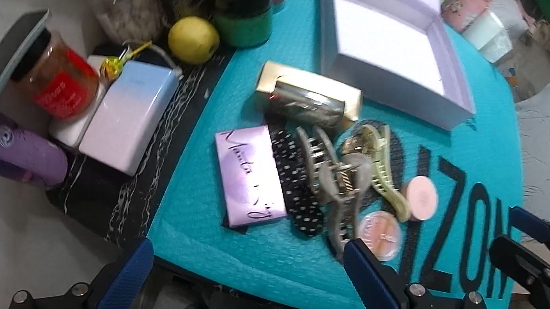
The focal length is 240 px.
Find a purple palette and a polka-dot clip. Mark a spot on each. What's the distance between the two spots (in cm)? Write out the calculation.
Purple palette: at (247, 176), depth ≈ 22.2 cm
Polka-dot clip: at (296, 188), depth ≈ 21.9 cm
Offset across the image ≈ 4.6 cm
Depth offset = 22.2 - 21.9 = 0.3 cm
Straight-line distance = sqrt(offset across the image^2 + depth offset^2) = sqrt(4.6^2 + 0.3^2) = 4.6 cm
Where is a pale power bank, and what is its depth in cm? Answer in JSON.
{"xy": [130, 117], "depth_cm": 22.4}
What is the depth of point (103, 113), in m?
0.22
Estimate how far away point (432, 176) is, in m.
0.24
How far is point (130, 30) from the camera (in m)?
0.24
